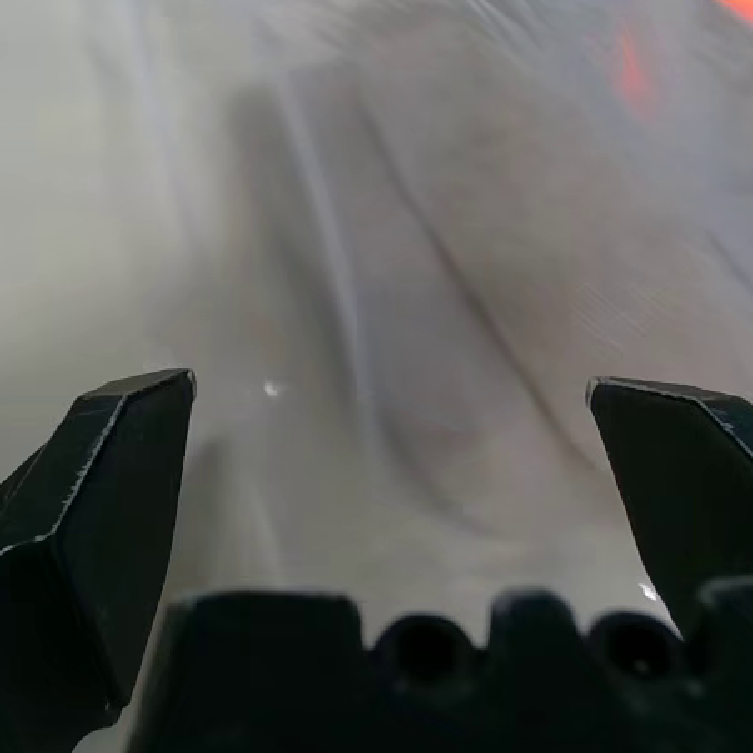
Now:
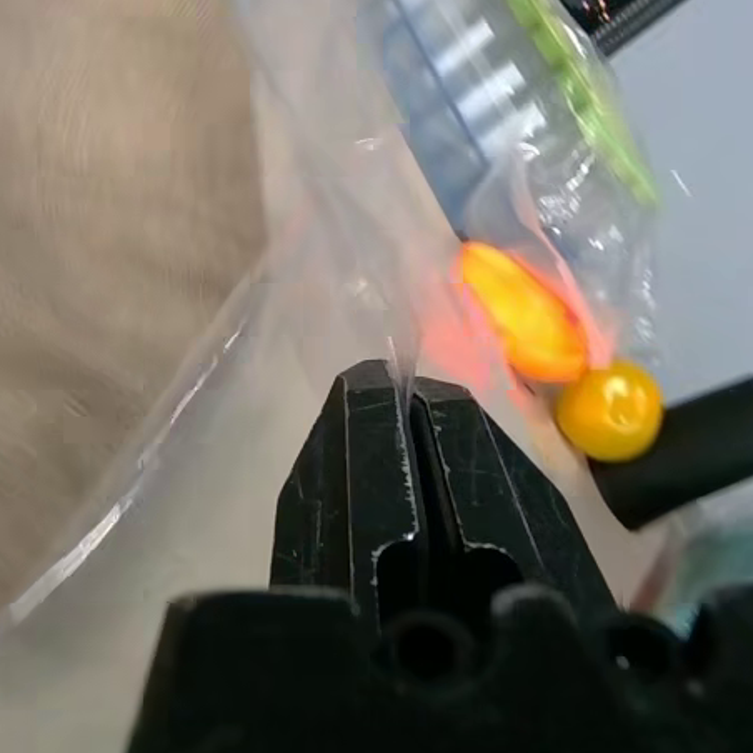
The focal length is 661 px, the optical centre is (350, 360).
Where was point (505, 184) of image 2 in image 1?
out of view
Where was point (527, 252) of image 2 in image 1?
out of view
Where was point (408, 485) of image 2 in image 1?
on the gripper
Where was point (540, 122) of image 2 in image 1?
out of view
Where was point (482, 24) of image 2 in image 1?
out of view
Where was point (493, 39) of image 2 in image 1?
out of view
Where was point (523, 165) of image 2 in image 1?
out of view
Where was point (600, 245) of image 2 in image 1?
out of view
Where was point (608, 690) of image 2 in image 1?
on the gripper
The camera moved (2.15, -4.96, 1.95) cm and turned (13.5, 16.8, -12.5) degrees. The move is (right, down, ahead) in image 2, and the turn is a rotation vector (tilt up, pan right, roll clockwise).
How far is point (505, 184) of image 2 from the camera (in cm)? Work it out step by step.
Same point in image 1: out of view, so can't triangulate
Estimated depth ≈ 42.5 cm
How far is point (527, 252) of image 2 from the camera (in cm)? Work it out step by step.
Same point in image 1: out of view, so can't triangulate
Estimated depth ≈ 40.9 cm
